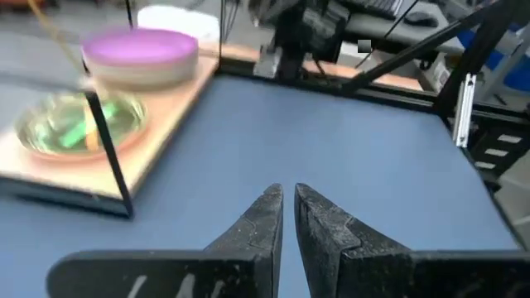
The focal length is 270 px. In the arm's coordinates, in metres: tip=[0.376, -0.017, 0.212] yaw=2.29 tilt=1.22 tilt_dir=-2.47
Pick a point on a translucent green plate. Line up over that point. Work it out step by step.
Translucent green plate: pixel (58, 132)
Where the gripper would land: below the picture
Offset right in the picture ≈ -0.270 m
Offset up in the picture ≈ 0.214 m
Picture right, in the arm's axes = (cos(yaw), sin(yaw)) = (cos(2.29), sin(2.29)) = (-0.659, 0.752)
Picture up, in the arm's axes = (-sin(yaw), cos(yaw)) = (-0.752, -0.659)
Move = offset right × picture right + offset up × picture up = -0.270 × (-0.659, 0.752) + 0.214 × (-0.752, -0.659) = (0.017, -0.344) m
New position = tip + move = (0.376, -0.017) + (0.017, -0.344) = (0.393, -0.361) m
Length of the move = √(0.017² + (-0.344)²) = 0.344 m
Lined up before moving (within 0.02 m)? 0.344 ≥ 0.02, so no
